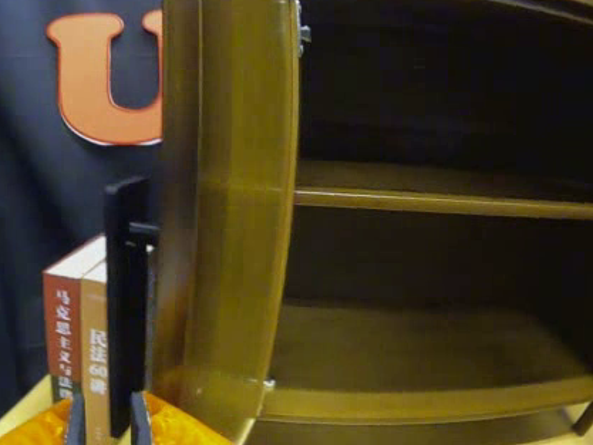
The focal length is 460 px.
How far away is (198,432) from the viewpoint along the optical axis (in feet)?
0.358

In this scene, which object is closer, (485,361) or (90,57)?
(485,361)

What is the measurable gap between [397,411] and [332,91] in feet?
1.544

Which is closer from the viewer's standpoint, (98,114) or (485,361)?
(485,361)

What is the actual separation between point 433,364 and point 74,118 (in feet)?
2.459

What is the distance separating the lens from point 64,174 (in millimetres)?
763

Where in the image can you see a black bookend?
[127, 252]

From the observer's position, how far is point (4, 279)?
0.771 metres

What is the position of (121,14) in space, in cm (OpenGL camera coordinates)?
(-28.9, 43.2, -70.1)

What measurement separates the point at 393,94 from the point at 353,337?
1.264 feet

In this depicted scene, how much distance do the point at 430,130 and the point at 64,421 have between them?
2.126ft

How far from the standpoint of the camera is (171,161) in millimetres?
135

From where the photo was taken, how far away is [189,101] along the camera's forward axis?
0.438 ft

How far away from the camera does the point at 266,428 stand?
0.449m

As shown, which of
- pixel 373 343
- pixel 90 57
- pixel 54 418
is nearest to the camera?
pixel 54 418

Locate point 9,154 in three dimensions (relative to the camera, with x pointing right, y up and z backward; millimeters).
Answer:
(-538, 150, -728)

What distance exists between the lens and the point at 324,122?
2.102 ft

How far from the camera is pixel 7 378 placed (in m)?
0.742
